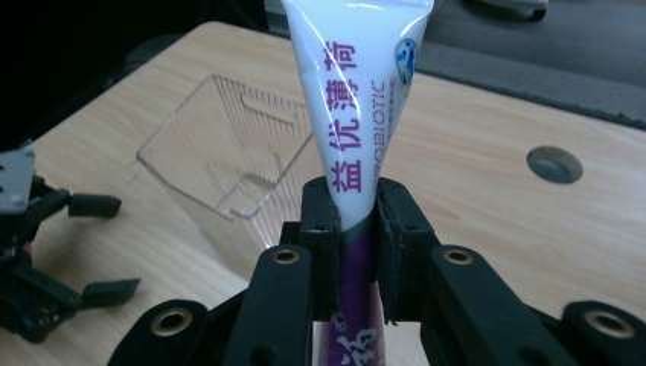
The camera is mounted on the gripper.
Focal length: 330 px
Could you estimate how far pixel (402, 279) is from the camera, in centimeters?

8 centimeters or so.

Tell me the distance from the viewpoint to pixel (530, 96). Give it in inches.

Approximately 48 inches.

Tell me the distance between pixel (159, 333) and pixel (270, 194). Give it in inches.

Looks like 6 inches.

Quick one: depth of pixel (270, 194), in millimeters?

Its depth is about 200 millimeters.

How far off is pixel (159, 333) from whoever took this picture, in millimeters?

Somewhere near 54 millimeters.

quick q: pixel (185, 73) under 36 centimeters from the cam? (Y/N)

N

